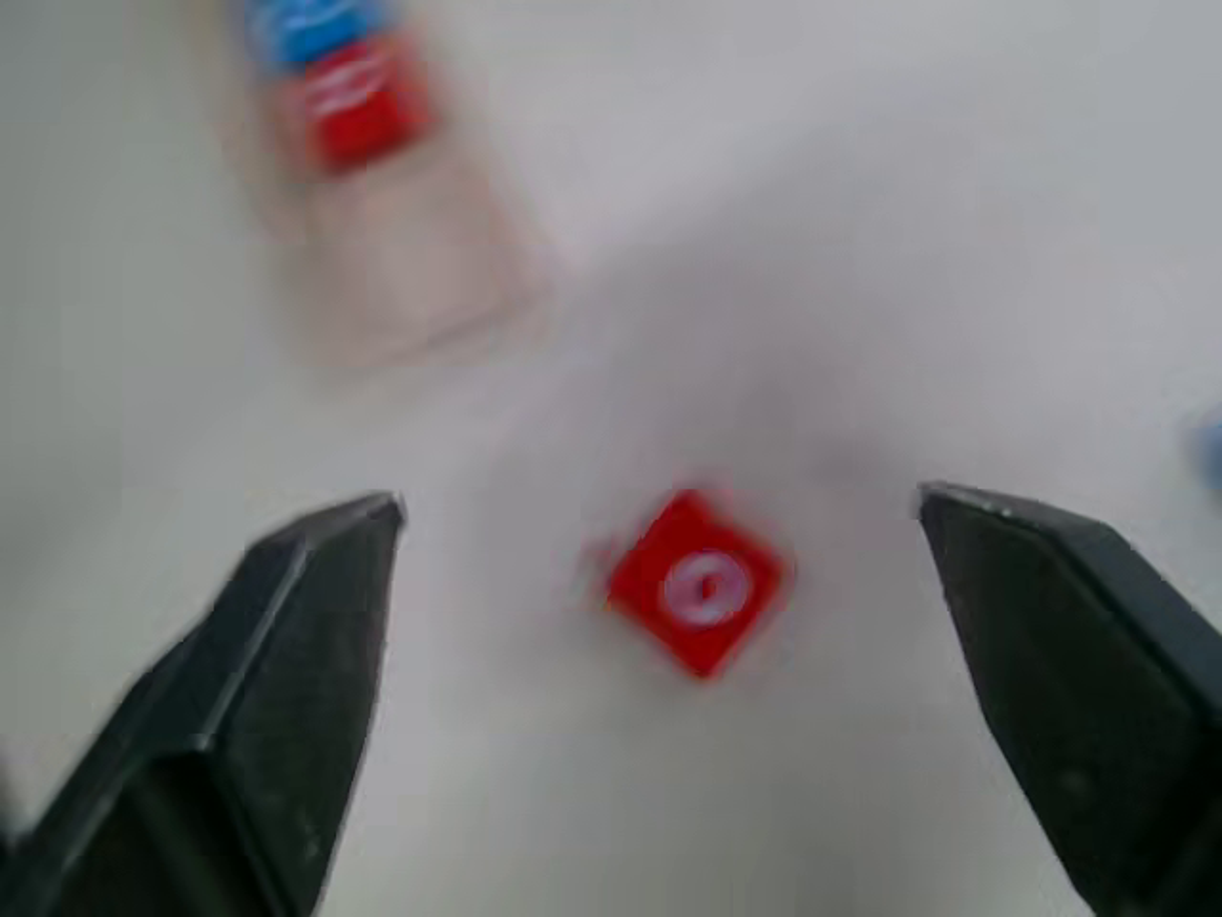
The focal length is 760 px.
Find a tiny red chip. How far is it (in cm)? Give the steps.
Position in the image: (697, 581)
Endpoints: (642, 537), (751, 627)
Size in pixels = sqrt((751 - 642)^2 + (627 - 537)^2) = 141 px
Physical size: about 2.9 cm
Distance = focal length * physical size / size in pixels = 760 * 2.9 / 141 = 15.6 cm
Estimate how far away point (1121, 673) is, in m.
0.064
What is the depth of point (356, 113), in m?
0.194
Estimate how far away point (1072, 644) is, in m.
0.070
